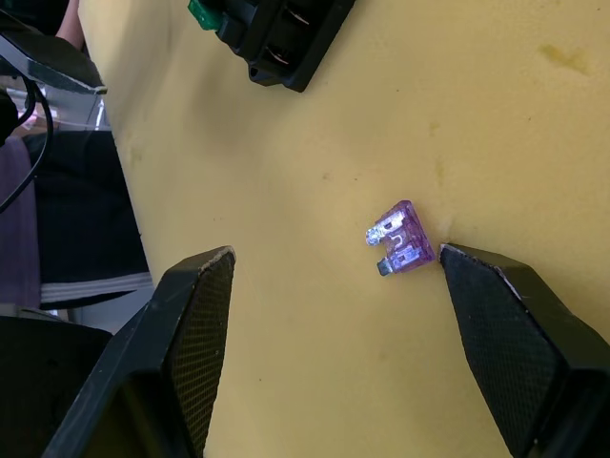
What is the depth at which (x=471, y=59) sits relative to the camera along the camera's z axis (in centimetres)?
9.6

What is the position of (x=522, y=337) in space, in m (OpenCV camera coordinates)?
(0.039, 0.020, 0.067)

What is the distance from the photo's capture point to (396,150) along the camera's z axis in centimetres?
11.2

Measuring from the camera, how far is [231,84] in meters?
0.18

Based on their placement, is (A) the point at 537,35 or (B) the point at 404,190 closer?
(A) the point at 537,35

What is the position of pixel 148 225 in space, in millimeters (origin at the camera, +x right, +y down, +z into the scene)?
(-107, 0, 254)

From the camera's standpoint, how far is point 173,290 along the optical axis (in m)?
0.07

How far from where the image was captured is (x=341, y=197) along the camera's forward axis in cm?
12.6

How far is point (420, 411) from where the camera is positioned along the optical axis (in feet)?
0.31

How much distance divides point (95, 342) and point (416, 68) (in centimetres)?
28.9

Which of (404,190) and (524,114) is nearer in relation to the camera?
(524,114)

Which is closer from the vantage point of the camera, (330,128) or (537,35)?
(537,35)

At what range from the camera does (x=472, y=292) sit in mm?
87

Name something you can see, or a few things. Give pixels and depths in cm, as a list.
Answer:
- small purple translucent fuse (401,239): 10.5 cm

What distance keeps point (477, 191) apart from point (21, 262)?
76.6 cm

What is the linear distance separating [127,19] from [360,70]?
26.7cm

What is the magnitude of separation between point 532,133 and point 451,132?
20mm

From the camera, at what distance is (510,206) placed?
3.42 inches
